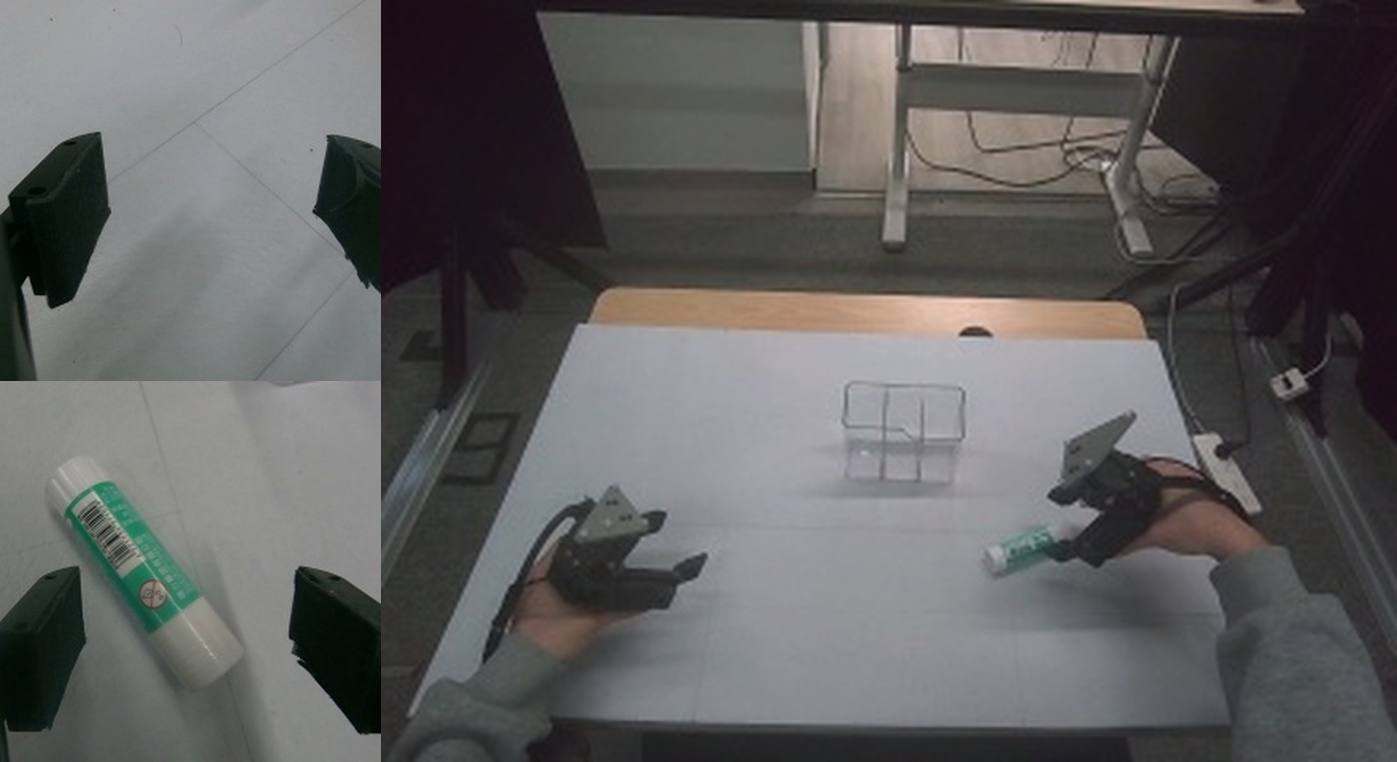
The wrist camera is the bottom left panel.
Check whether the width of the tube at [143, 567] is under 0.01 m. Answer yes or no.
No
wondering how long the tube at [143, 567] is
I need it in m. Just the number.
0.096
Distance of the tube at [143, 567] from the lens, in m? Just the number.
0.123
